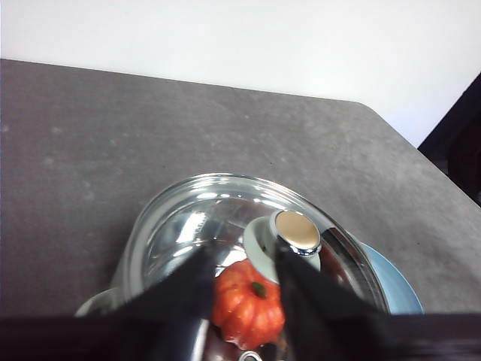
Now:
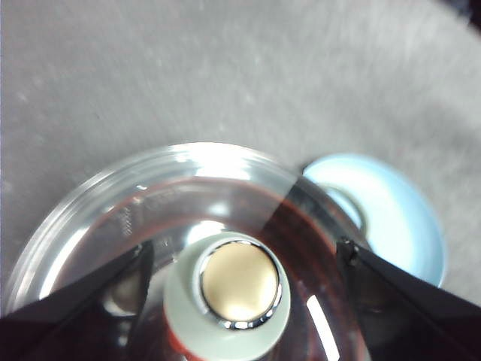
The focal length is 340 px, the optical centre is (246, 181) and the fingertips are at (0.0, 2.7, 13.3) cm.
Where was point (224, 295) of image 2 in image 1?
[288, 233]
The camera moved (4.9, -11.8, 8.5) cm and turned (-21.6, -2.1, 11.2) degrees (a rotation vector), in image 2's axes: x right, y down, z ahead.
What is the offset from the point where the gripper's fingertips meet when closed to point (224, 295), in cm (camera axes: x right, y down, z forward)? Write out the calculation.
In image 1: (288, 233)
Lens distortion: small
Without the rotation = (288, 233) rotated by (21.6, 2.1, -11.2) degrees = (298, 93)
Parallax in y = 93 - 295 = -202 px
Pixels from centre = 93 - 181 = -88 px
Depth = (focal length * move down - pixels from centre * move ahead) / parallax = (340 * (-11.8) - (-88) * 8.5) / (-202) = (-4012 - (-748)) / (-202) = -3264 / (-202) = 16.2 cm
Right of the camera = (x - centre x) * depth / focal length = (224 - 246) * 16.2 / 340 = -1.0 cm
Down from the camera = (y - centre y) * depth / focal length = (295 - 181) * 16.2 / 340 = 5.4 cm
From the fingertips = (right, down, depth) - fingertips = (-1.0, 5.4, 16.2) - (0.0, 2.7, 13.3) = (-1.0, 2.7, 2.9) cm
Would the fingertips close on that exact spot? no
